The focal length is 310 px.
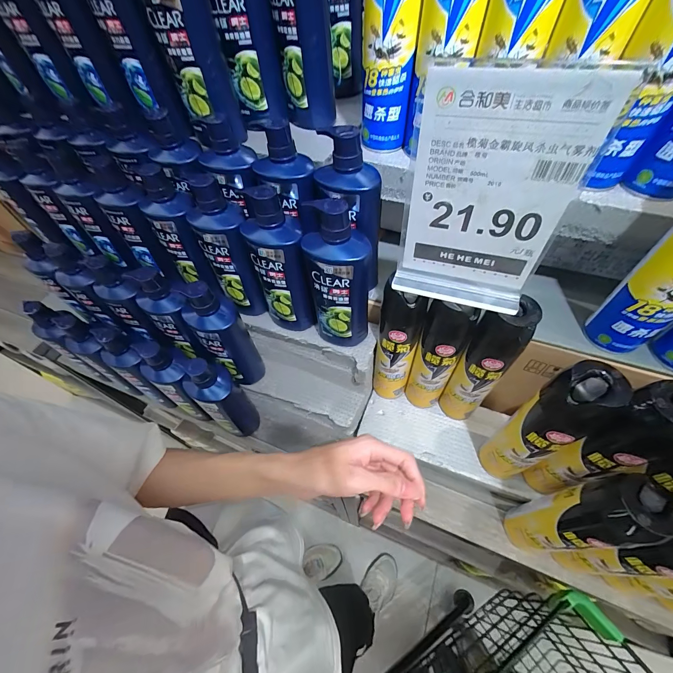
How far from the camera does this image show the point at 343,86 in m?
0.534

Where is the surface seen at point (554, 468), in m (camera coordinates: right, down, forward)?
(0.305, 0.185, 0.439)

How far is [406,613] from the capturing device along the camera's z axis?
1000 millimetres

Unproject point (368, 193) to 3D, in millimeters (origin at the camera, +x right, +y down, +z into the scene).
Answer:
(39, -174, 380)

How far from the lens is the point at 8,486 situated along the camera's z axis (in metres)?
0.204

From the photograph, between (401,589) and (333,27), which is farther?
(401,589)

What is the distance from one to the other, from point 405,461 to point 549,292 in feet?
1.129

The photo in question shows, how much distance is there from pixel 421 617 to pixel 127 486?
109.5 centimetres

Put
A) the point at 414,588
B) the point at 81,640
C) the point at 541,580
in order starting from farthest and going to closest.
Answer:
the point at 414,588 → the point at 541,580 → the point at 81,640

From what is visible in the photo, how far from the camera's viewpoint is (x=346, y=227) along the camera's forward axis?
35.7 cm

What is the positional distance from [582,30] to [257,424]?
699 mm

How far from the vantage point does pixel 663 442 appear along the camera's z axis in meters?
0.313

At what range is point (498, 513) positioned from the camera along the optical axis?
1.735 feet

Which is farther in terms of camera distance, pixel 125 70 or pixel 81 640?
pixel 125 70

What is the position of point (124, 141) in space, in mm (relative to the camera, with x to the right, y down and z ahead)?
(-332, -306, 490)

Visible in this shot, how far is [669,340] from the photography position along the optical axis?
1.245 ft

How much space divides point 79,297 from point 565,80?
2.286 ft

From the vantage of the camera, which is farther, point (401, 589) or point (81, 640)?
point (401, 589)

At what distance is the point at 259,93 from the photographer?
1.530 ft

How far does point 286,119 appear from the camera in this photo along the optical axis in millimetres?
381

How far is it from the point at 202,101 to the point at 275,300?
0.292m

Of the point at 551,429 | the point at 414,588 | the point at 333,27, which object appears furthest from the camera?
the point at 414,588

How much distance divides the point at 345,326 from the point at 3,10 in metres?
0.679
